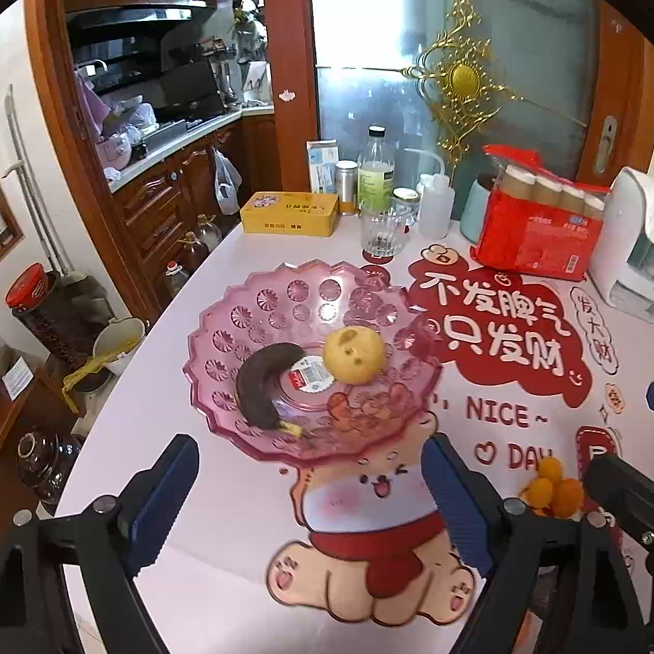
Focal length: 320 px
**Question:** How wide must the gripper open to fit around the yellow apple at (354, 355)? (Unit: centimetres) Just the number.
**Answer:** 7.1

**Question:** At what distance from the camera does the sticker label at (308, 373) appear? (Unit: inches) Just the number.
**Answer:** 15.3

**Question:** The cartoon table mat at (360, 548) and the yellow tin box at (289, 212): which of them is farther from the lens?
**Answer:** yellow tin box

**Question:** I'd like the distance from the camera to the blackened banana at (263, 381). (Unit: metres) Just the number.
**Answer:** 0.339

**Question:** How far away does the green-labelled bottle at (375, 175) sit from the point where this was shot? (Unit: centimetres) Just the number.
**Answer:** 52.5

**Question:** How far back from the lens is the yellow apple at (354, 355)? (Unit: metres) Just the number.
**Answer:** 0.331

